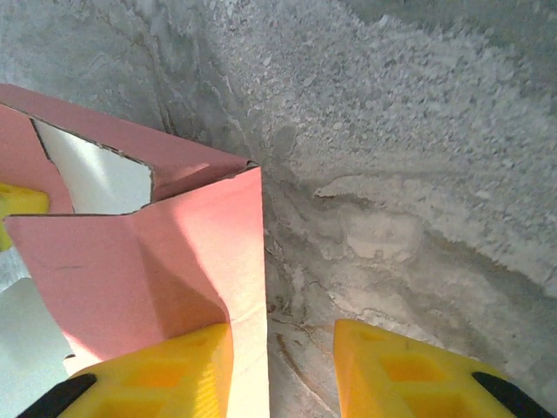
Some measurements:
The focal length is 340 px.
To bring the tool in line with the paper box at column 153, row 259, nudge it left.
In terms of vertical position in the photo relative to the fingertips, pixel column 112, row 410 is further down.
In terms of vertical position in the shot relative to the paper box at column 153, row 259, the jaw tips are further down.
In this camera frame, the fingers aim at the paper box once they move up.
